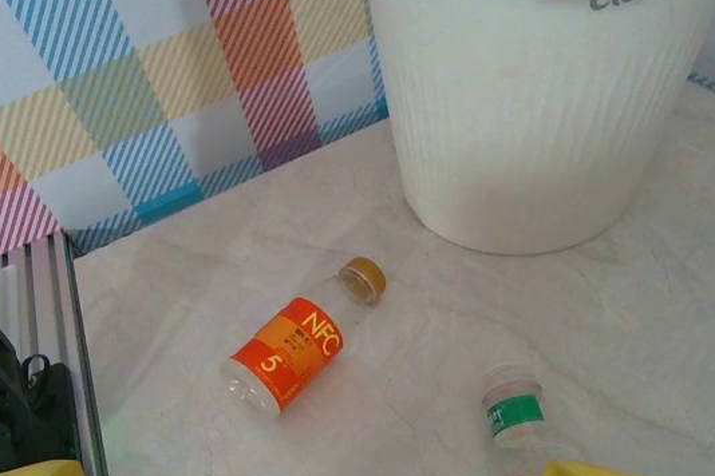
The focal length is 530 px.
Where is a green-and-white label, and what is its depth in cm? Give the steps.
Location: (520, 409)
Opposite edges: (490, 420), (538, 405)
Apparent span = √((538 − 490)² + (420 − 405)²) = 50 px
True span ≈ 3.2 cm
Distance = focal length × true span / apparent span = 530 × 3.2 / 50 = 33.9 cm
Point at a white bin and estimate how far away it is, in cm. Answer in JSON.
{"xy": [532, 92], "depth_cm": 33.9}
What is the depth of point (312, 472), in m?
0.391
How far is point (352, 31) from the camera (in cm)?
62.6
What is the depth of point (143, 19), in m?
0.529
